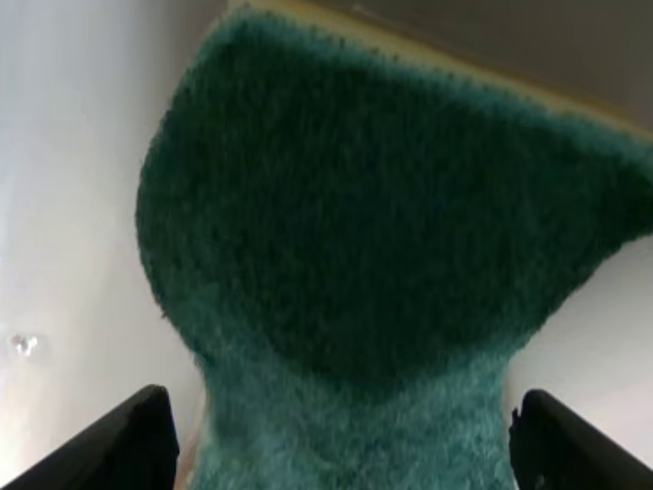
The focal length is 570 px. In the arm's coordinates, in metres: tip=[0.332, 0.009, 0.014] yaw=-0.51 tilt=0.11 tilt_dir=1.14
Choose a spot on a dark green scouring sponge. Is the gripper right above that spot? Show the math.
Dark green scouring sponge: pixel (393, 196)
Spot straight below the gripper: (337, 417)
Gap right in the image ≈ 0.007 m
Gap up in the image ≈ 0.043 m
Image right, in the arm's axes = (cos(yaw), sin(yaw)) = (cos(-0.51), sin(-0.51)) = (0.873, -0.488)
Image up, in the arm's axes = (-sin(yaw), cos(yaw)) = (0.488, 0.873)
Move = gap right * image right + gap up * image up = 0.007 * (0.873, -0.488) + 0.043 * (0.488, 0.873) = (0.027, 0.034) m
Target = tip + move = (0.332, 0.009) + (0.027, 0.034) = (0.359, 0.043) m
Length of the move = sqrt(0.027^2 + 0.034^2) = 0.043 m
Lined up (within 0.02 m)? 0.043 >= 0.02, so no
